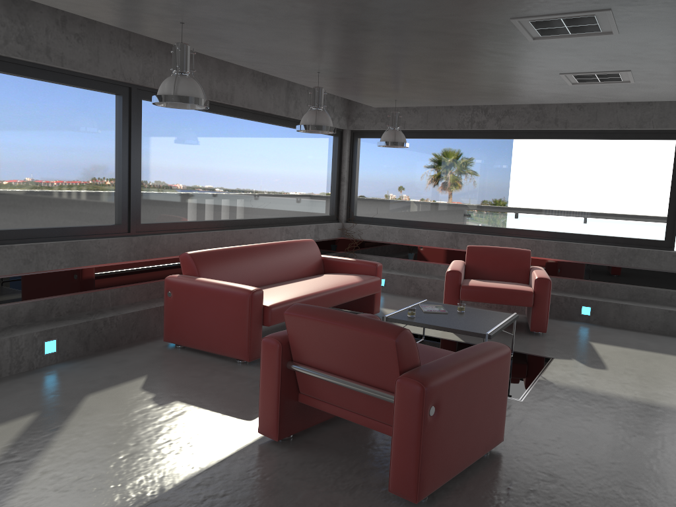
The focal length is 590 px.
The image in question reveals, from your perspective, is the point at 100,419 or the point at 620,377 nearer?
the point at 100,419

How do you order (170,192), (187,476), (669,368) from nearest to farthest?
(187,476), (669,368), (170,192)

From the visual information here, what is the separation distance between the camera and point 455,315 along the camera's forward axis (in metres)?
5.48

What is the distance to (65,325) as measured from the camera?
4.90 m

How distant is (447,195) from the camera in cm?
881

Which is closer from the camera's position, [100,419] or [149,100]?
[100,419]

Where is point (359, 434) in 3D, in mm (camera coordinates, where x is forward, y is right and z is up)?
(3775, 138, -1164)

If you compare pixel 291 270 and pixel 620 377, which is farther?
pixel 291 270

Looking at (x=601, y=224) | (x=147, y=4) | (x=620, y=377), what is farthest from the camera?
(x=601, y=224)

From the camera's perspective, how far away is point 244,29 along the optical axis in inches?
162

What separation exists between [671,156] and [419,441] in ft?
20.4

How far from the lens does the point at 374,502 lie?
9.76 ft

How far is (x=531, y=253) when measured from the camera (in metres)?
7.42

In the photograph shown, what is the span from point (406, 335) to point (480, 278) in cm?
469

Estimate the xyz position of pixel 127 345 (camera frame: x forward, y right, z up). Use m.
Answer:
(5.46, -1.97, -0.86)

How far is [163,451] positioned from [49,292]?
2.40 meters

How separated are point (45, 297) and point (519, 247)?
5.95 metres

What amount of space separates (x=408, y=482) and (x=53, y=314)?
368 cm

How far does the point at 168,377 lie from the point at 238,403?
790 millimetres

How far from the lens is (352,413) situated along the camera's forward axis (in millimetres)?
3343

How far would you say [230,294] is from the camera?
5.04 metres

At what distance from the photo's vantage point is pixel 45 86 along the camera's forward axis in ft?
16.5

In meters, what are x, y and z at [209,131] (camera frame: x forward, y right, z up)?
(6.83, -1.50, 1.43)
